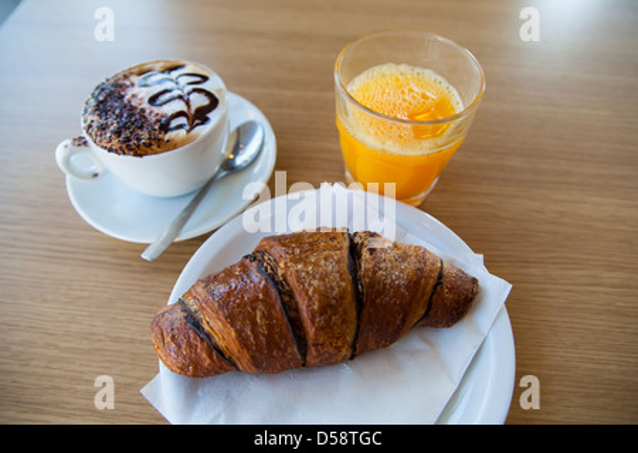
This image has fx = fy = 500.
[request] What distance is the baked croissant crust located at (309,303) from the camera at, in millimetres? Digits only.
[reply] 252
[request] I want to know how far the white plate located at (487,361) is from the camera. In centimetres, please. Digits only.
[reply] 25.7
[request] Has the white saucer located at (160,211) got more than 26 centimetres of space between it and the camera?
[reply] yes
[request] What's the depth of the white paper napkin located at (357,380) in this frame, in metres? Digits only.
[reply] 0.265
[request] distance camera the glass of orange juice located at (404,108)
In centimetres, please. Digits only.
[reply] 32.6
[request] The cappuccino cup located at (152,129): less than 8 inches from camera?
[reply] no
